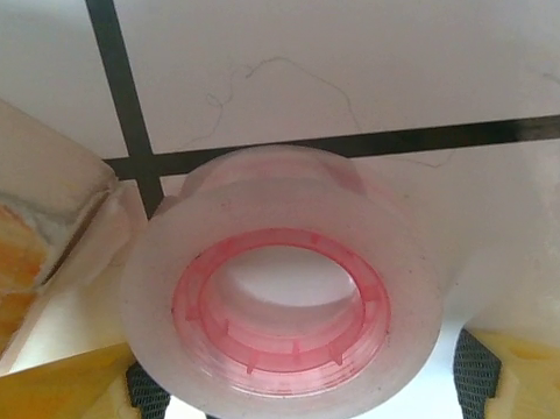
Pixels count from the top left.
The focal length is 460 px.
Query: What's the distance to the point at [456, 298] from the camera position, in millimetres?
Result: It's roughly 83 millimetres from the lens.
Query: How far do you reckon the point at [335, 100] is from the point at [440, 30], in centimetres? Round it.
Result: Looks like 2 centimetres.
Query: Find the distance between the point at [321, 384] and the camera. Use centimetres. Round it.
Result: Approximately 8 centimetres.
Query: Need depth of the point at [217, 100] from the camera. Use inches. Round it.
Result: It's about 3 inches away.
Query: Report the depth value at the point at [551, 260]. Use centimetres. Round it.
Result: I'd estimate 8 centimetres.
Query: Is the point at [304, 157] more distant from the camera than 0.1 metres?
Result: nope
